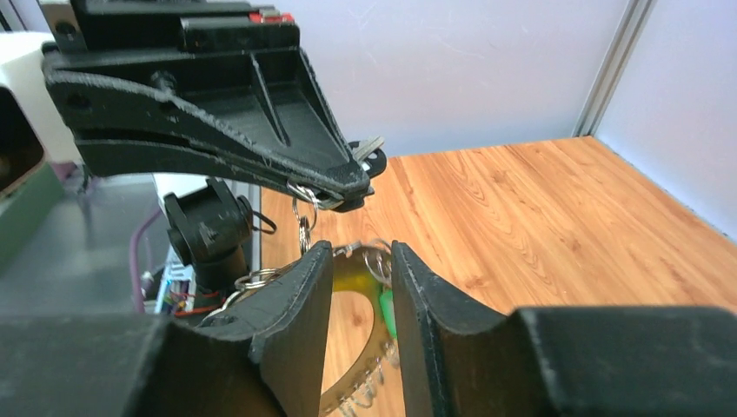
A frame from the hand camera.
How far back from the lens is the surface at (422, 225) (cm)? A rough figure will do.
approximately 59 centimeters
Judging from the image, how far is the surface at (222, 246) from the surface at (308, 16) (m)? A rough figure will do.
approximately 0.40 meters
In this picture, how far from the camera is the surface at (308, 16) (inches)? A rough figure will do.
approximately 23 inches
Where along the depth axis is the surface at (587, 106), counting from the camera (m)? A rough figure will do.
approximately 0.81 meters
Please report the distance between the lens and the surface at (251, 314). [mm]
approximately 77 millimeters
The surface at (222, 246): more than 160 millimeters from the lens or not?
yes
